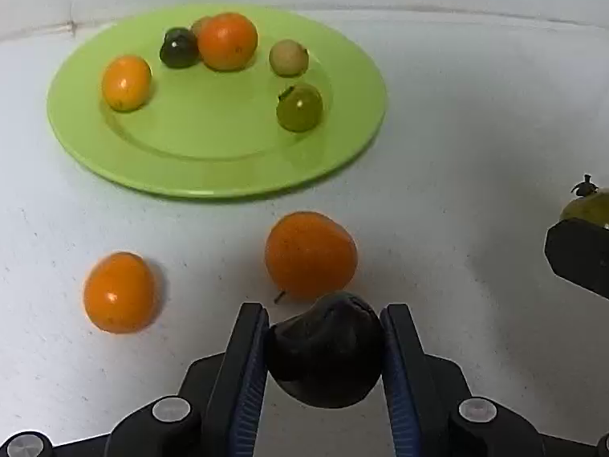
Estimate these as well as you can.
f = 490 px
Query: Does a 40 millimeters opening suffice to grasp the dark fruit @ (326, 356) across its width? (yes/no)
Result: Yes.
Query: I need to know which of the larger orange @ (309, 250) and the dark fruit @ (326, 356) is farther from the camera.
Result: The larger orange.
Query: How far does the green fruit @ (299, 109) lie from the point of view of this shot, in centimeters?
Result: 28.3 centimeters.
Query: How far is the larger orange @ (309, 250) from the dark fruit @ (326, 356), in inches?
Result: 3.9 inches.
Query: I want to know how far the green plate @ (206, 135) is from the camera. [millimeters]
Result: 284 millimeters.
